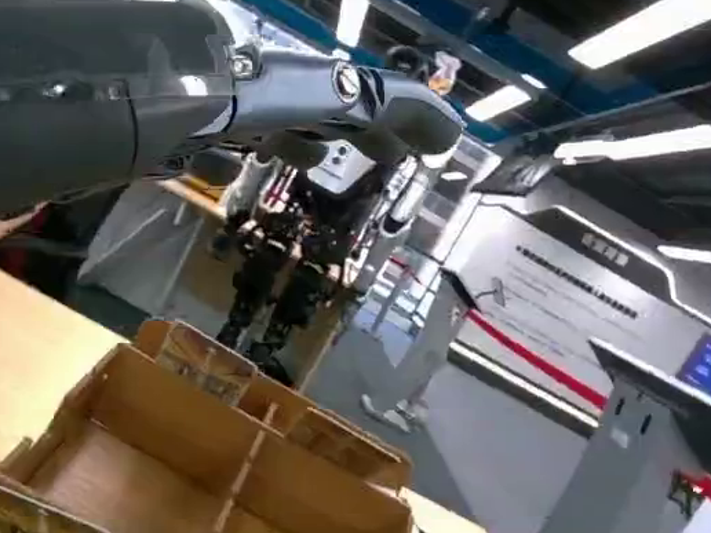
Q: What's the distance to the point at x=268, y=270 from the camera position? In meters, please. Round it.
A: 2.19 m
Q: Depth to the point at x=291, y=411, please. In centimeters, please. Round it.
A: 33 cm
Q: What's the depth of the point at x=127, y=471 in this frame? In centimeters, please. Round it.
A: 30 cm
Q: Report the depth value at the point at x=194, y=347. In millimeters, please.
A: 307 mm
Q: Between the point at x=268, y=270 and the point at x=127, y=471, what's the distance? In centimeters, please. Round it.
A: 190 cm
